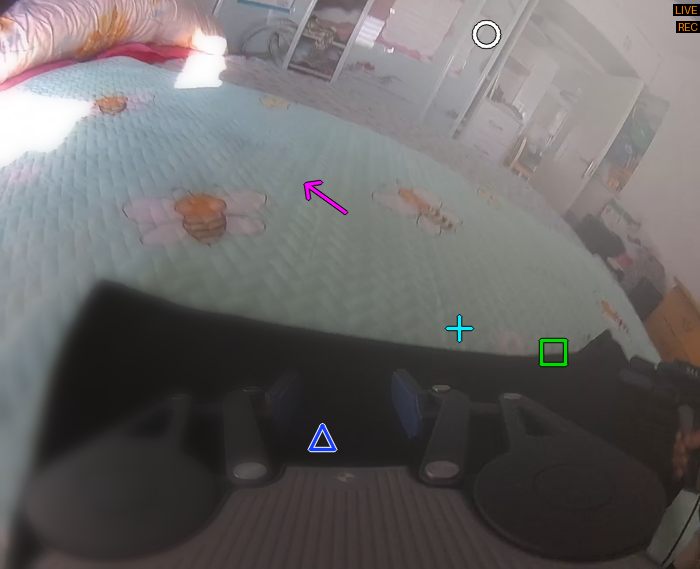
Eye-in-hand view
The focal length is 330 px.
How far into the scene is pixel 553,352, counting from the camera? 31.3 cm
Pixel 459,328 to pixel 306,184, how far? 22.9 cm
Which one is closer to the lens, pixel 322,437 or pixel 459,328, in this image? Pixel 322,437
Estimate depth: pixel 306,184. 35.7 cm
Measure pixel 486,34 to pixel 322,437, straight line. 261.1 cm
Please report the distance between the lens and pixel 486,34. 157.6 cm
